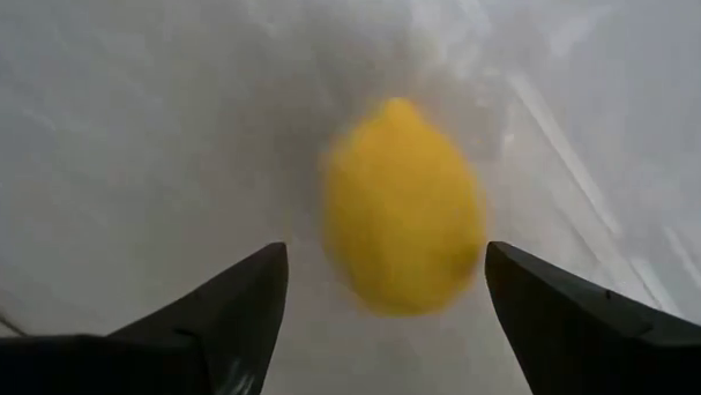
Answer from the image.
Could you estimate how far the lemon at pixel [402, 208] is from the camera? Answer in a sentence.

The lemon at pixel [402, 208] sits 12.0 cm from the camera.

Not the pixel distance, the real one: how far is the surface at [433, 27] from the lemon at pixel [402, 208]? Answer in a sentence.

The 3D distance between the surface at [433, 27] and the lemon at pixel [402, 208] comes to 6.3 cm.

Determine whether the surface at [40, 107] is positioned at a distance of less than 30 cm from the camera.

yes

